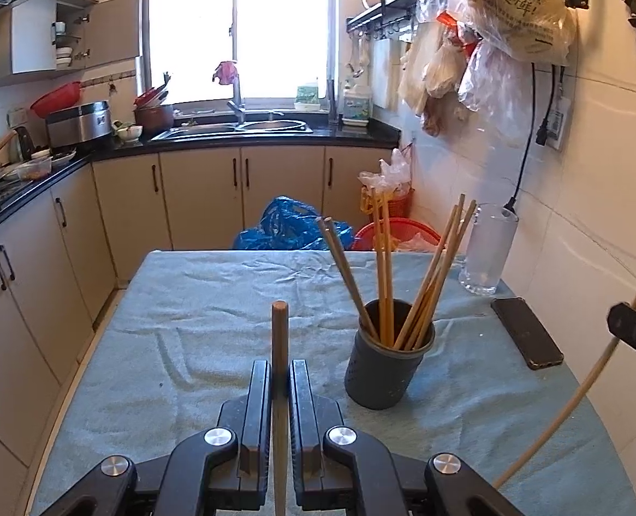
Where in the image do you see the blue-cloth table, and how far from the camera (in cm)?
(200, 335), 42.4 cm

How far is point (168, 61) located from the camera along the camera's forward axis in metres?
1.623

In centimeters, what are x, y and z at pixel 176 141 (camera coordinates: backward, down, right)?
(-134.0, -53.6, -61.5)

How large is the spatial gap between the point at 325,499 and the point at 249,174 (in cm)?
146.9

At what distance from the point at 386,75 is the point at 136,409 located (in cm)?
161.5

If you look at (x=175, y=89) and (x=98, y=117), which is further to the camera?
(x=175, y=89)

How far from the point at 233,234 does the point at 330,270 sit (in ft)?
3.488

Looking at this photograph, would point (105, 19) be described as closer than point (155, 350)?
No

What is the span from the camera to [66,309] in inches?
42.10

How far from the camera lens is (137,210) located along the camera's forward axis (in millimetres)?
1424

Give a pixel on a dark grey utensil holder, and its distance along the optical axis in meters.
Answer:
[389,357], 0.302 meters

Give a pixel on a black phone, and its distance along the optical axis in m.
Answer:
(527,332), 0.466 m

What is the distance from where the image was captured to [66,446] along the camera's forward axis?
238 mm

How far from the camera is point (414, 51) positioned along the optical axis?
1047 mm

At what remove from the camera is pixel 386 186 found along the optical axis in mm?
1281

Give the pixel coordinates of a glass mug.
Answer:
(487, 253)

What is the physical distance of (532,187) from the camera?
2.148ft

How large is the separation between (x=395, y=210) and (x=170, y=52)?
1596 mm

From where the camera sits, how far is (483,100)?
2.102 feet

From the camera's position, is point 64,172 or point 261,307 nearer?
point 261,307

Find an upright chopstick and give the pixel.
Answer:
(279, 411)

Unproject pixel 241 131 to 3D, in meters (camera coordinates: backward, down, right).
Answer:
(-1.493, -0.611, -0.350)
